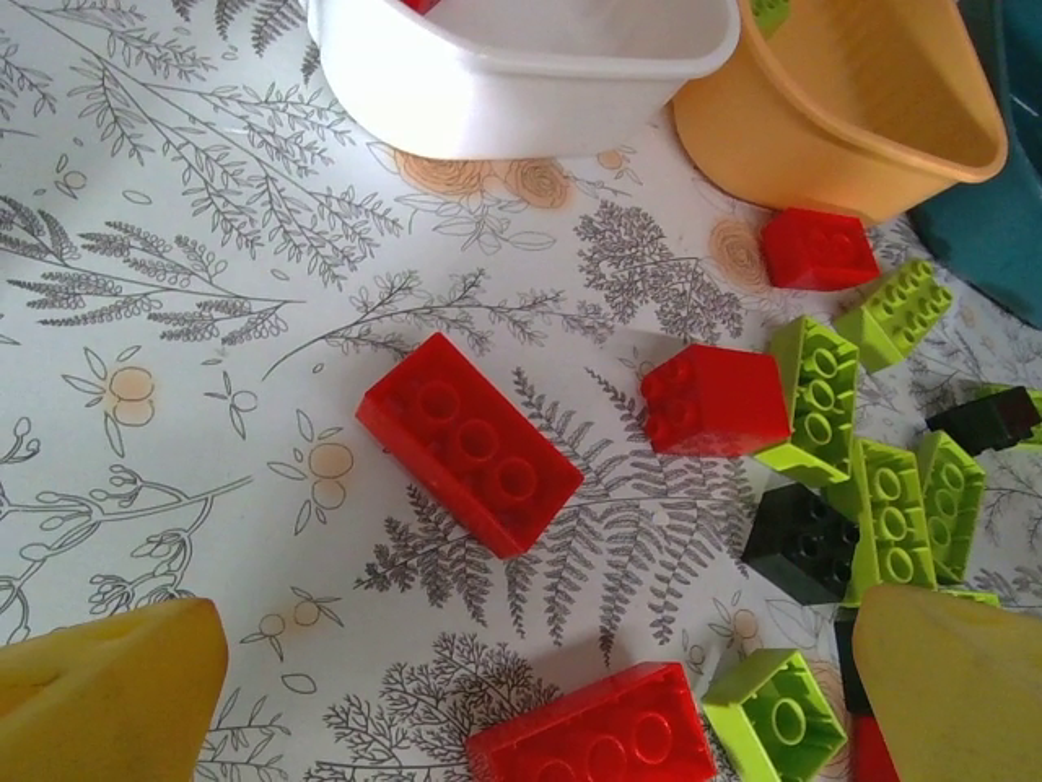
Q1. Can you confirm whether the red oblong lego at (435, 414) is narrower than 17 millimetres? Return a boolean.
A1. false

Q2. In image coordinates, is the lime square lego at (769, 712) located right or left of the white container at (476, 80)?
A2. right

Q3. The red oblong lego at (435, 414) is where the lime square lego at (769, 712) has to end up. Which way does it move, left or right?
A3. left

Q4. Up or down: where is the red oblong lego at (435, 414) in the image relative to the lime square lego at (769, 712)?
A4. up

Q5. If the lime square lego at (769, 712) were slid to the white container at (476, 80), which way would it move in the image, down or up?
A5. up

